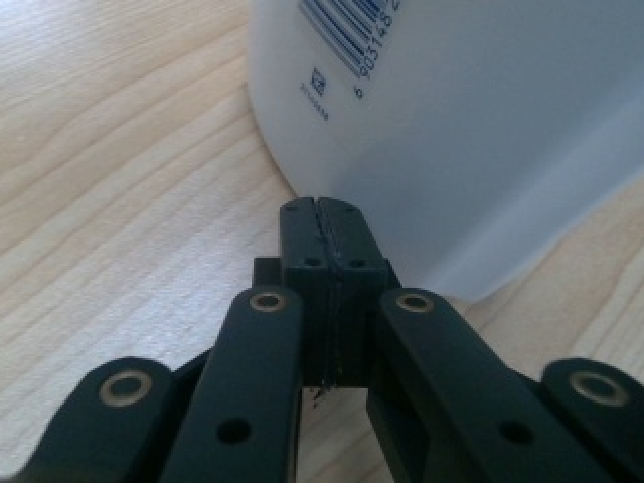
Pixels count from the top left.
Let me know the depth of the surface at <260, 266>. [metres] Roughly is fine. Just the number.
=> 0.10
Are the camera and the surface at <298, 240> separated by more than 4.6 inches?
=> no
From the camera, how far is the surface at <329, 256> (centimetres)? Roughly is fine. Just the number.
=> 8
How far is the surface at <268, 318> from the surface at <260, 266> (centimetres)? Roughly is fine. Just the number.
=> 3
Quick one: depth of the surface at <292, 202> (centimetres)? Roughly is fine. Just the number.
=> 11
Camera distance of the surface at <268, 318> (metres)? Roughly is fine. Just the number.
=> 0.07
